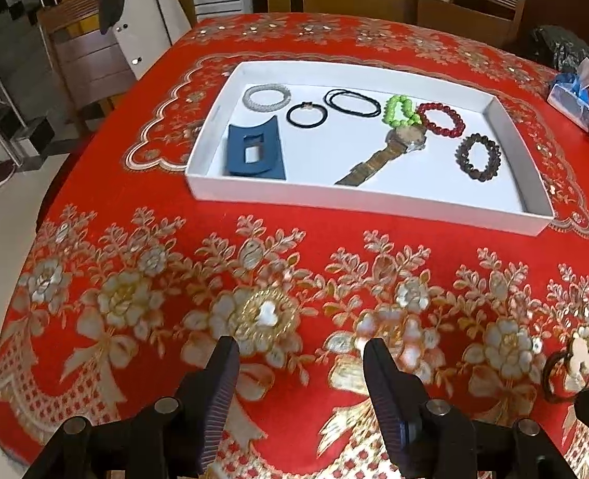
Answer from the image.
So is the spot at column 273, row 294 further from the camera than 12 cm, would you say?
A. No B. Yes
B.
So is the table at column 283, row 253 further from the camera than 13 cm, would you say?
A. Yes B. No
A.
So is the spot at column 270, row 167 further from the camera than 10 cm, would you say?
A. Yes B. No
A.
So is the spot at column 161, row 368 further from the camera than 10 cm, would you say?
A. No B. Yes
B.
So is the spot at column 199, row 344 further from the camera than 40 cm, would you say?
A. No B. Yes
A.
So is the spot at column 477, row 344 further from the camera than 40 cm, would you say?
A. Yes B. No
B.
